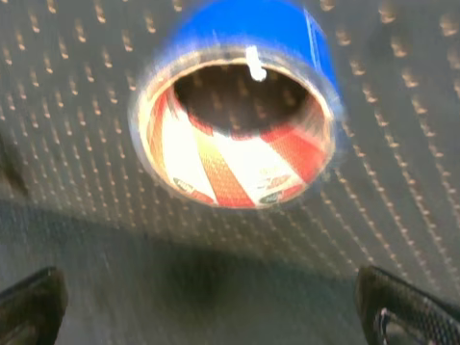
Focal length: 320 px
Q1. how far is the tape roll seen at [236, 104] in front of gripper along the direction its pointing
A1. About 3.6 inches.

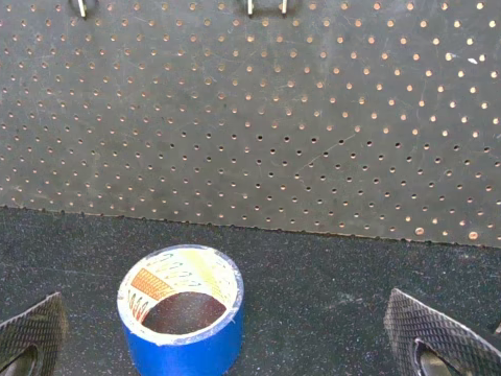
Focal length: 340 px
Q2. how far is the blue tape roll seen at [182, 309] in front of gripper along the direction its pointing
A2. About 5.2 inches.

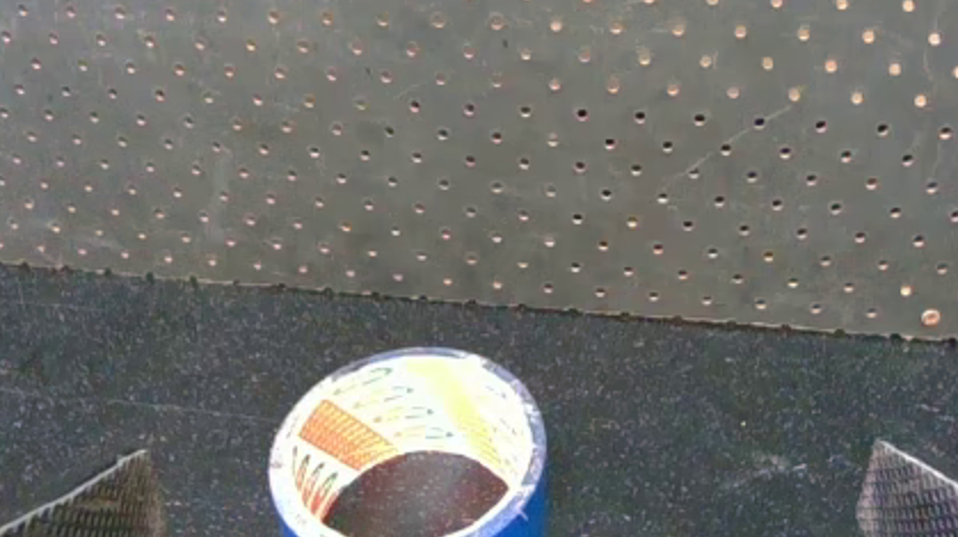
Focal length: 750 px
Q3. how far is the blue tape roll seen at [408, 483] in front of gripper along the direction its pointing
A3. About 5.3 inches.

